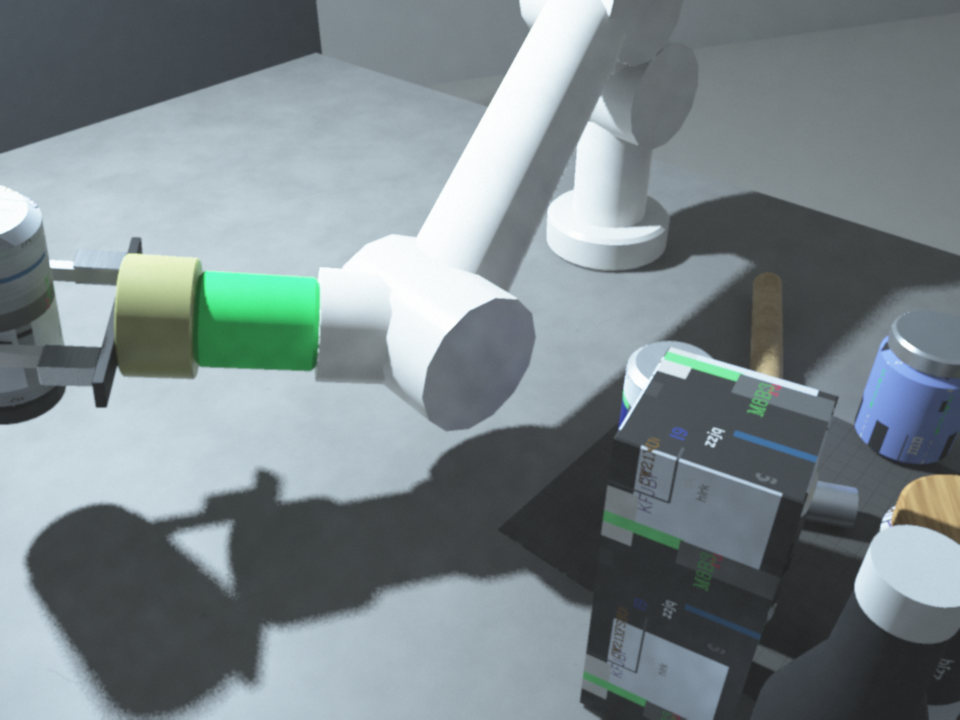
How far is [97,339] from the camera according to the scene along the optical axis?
73.0 centimetres

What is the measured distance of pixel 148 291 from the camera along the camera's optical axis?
1.546ft

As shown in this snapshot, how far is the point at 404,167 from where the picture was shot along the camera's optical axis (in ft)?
3.29

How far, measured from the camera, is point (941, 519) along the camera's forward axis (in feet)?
1.22

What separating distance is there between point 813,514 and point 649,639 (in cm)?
20.3

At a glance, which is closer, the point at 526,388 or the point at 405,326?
the point at 405,326

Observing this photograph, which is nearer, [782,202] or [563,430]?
[563,430]

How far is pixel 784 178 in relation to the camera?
8.193 ft

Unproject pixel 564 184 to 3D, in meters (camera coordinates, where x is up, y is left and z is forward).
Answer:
(0.199, -0.096, 0.967)

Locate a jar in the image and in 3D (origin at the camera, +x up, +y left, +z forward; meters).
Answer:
[914,390], at (-0.020, -0.289, 0.568)

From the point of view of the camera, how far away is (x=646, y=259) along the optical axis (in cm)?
81.7

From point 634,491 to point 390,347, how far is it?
19.6 cm

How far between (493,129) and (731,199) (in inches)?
17.53

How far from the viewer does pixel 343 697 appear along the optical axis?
18.35 inches

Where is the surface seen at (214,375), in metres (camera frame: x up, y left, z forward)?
(-0.013, 0.215, 0.691)

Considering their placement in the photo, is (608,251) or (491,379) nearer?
(491,379)

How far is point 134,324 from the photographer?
46.8 centimetres

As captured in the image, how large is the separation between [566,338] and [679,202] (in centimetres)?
29.1
